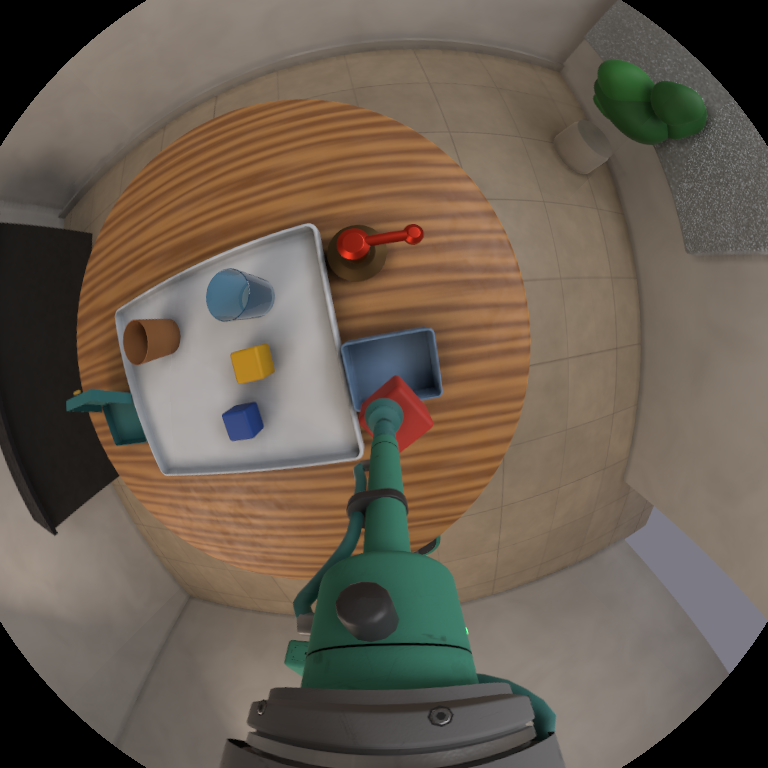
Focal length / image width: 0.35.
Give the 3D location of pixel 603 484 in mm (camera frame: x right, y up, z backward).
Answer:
(1523, -697, -1365)

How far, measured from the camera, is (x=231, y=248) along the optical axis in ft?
1.215

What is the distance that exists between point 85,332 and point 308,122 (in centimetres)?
72.7

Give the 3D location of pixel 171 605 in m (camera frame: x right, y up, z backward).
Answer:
(-2.065, -2.152, -1.415)

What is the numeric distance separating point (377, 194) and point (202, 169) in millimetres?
360

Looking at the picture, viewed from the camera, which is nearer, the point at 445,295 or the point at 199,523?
the point at 445,295

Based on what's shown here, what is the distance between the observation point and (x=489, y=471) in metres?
0.475

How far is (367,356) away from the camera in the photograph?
41.7cm

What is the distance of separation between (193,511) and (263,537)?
0.196 meters

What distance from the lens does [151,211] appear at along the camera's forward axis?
1.099ft

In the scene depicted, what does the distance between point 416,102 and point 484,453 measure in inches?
61.64

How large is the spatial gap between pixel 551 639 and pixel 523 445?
1552 millimetres

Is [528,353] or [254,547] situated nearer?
[528,353]

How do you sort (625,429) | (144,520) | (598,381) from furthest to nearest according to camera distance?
(144,520), (625,429), (598,381)

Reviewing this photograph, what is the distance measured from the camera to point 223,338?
0.402 metres

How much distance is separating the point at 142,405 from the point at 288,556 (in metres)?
0.483

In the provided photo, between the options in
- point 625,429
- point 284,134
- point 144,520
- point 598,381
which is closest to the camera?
point 284,134

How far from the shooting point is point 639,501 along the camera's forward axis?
4.768 feet

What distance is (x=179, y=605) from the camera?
1509 mm

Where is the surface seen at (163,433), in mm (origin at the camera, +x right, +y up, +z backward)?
(-476, -107, -446)

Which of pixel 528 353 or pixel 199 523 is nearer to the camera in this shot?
pixel 528 353

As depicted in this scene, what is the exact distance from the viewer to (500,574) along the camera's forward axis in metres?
1.536

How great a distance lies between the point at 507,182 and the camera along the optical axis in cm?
94.1
